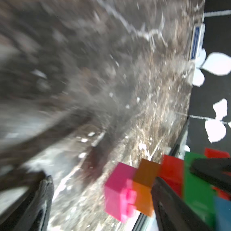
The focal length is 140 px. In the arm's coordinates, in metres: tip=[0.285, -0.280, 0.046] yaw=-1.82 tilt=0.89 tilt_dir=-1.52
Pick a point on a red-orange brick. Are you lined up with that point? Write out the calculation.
Red-orange brick: at (172, 173)
Spot straight below the gripper: (72, 164)
Offset right in the picture ≈ 0.058 m
Offset up in the picture ≈ -0.011 m
Picture right, in the arm's axes = (cos(yaw), sin(yaw)) = (cos(-1.82), sin(-1.82)) = (-0.247, -0.969)
Picture up, in the arm's axes = (-sin(yaw), cos(yaw)) = (0.969, -0.247)
Move = offset right · picture right + offset up · picture up = 0.058 · (-0.247, -0.969) + (-0.011) · (0.969, -0.247) = (-0.025, -0.053) m
Target = tip + move = (0.285, -0.280) + (-0.025, -0.053) = (0.260, -0.333) m
Length of the move = √((-0.025)² + (-0.053)²) = 0.059 m
Lined up (within 0.02 m)? 0.059 ≥ 0.02, so no
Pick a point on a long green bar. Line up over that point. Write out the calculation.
Long green bar: at (197, 186)
Spot straight below the gripper: (72, 164)
Offset right in the picture ≈ 0.057 m
Offset up in the picture ≈ -0.012 m
Picture right, in the arm's axes = (cos(yaw), sin(yaw)) = (cos(-1.82), sin(-1.82)) = (-0.247, -0.969)
Picture up, in the arm's axes = (-sin(yaw), cos(yaw)) = (0.969, -0.247)
Move = offset right · picture right + offset up · picture up = 0.057 · (-0.247, -0.969) + (-0.012) · (0.969, -0.247) = (-0.026, -0.052) m
Target = tip + move = (0.285, -0.280) + (-0.026, -0.052) = (0.259, -0.332) m
Length of the move = √((-0.026)² + (-0.052)²) = 0.058 m
Lined up before the move (within 0.02 m)? 0.058 ≥ 0.02, so no
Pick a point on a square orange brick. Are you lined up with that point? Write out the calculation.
Square orange brick: at (146, 176)
Spot straight below the gripper: (72, 164)
Offset right in the picture ≈ 0.046 m
Offset up in the picture ≈ -0.015 m
Picture right, in the arm's axes = (cos(yaw), sin(yaw)) = (cos(-1.82), sin(-1.82)) = (-0.247, -0.969)
Picture up, in the arm's axes = (-sin(yaw), cos(yaw)) = (0.969, -0.247)
Move = offset right · picture right + offset up · picture up = 0.046 · (-0.247, -0.969) + (-0.015) · (0.969, -0.247) = (-0.026, -0.041) m
Target = tip + move = (0.285, -0.280) + (-0.026, -0.041) = (0.259, -0.321) m
Length of the move = √((-0.026)² + (-0.041)²) = 0.049 m
Lined up (within 0.02 m)? 0.049 ≥ 0.02, so no
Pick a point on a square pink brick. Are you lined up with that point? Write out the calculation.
Square pink brick: at (118, 189)
Spot straight below the gripper: (72, 164)
Offset right in the picture ≈ 0.020 m
Offset up in the picture ≈ -0.018 m
Picture right, in the arm's axes = (cos(yaw), sin(yaw)) = (cos(-1.82), sin(-1.82)) = (-0.247, -0.969)
Picture up, in the arm's axes = (-sin(yaw), cos(yaw)) = (0.969, -0.247)
Move = offset right · picture right + offset up · picture up = 0.020 · (-0.247, -0.969) + (-0.018) · (0.969, -0.247) = (-0.022, -0.015) m
Target = tip + move = (0.285, -0.280) + (-0.022, -0.015) = (0.263, -0.295) m
Length of the move = √((-0.022)² + (-0.015)²) = 0.027 m
Lined up (within 0.02 m)? 0.027 ≥ 0.02, so no
